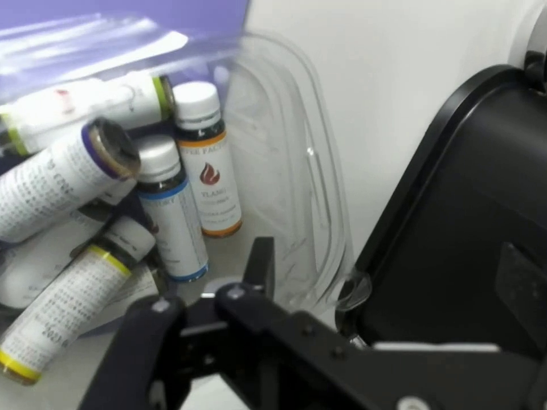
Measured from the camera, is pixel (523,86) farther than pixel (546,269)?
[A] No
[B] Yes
B
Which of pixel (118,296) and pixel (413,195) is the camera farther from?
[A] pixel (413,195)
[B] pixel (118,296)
A
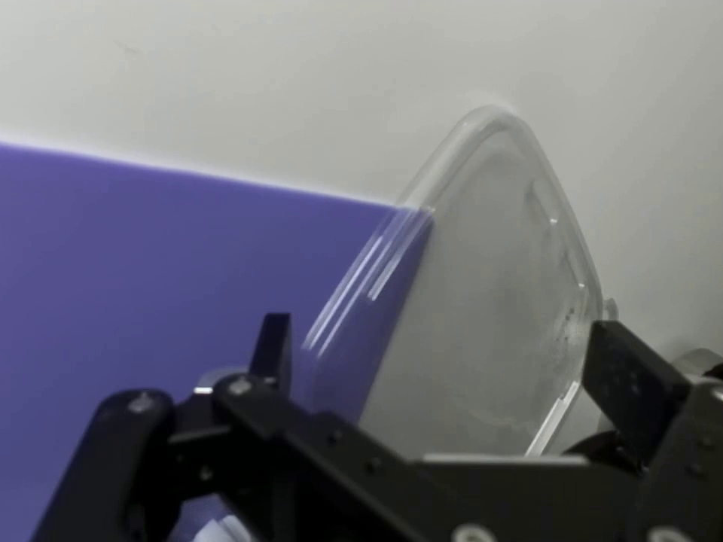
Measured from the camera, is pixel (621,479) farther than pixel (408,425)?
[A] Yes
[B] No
B
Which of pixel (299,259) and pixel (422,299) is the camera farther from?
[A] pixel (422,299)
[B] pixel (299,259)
A
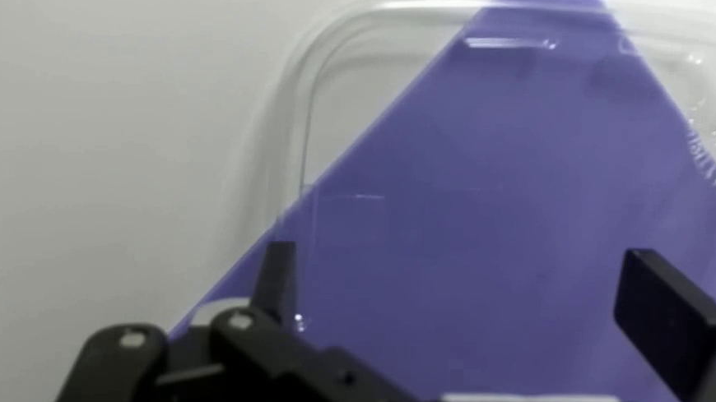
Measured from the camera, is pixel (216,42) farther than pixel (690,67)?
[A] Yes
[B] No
B
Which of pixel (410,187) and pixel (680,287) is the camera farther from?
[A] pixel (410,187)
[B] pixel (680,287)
A
